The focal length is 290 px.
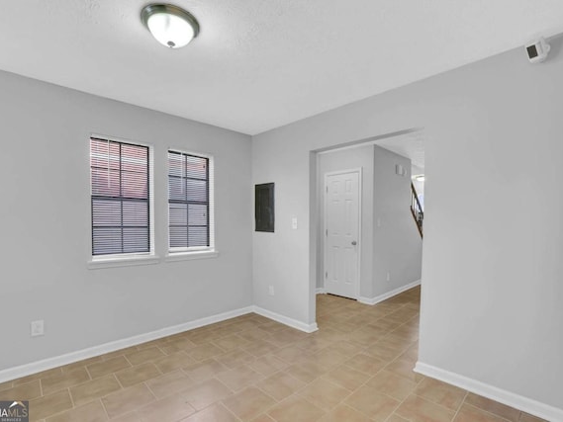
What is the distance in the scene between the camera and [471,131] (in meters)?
2.27

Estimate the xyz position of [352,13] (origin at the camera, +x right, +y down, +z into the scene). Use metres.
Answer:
(0.42, -1.16, 1.68)

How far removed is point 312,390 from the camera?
2295 millimetres

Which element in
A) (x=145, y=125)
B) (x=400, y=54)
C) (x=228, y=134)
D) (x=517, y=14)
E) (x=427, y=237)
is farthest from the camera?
(x=228, y=134)

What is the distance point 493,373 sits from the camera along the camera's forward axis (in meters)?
2.17

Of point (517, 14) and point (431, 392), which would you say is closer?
point (517, 14)

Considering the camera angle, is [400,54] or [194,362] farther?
[194,362]

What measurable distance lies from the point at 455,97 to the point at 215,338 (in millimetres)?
3387

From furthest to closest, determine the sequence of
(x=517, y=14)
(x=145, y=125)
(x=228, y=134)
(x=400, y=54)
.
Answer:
(x=228, y=134) > (x=145, y=125) > (x=400, y=54) > (x=517, y=14)

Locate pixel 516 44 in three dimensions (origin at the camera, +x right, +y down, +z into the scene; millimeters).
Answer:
(1670, -1179, 2026)

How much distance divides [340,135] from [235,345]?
2559 mm

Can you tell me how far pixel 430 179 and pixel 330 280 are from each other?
314 cm

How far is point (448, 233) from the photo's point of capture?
7.89 ft

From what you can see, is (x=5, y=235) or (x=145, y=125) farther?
(x=145, y=125)

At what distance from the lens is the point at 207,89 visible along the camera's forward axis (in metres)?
2.73

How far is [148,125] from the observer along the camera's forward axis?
3.24 m

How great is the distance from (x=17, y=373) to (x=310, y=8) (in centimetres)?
360

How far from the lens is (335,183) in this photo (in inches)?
201

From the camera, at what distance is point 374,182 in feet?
15.0

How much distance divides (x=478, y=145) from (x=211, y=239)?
10.2 feet

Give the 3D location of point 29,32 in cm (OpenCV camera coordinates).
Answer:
(-166, -118, 188)

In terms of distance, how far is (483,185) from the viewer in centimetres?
223

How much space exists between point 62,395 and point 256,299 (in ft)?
7.83
